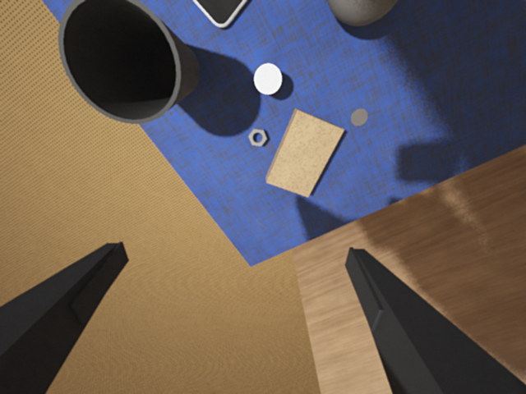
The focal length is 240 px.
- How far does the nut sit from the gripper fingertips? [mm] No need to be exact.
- 204 millimetres
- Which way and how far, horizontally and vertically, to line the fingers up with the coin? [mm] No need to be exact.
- right by 125 millimetres; up by 18 millimetres
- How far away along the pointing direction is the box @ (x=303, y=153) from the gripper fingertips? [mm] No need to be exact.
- 195 millimetres
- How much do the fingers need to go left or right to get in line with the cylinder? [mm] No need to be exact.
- right by 15 millimetres
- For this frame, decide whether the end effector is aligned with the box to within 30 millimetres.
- no
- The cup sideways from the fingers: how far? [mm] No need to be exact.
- left by 112 millimetres
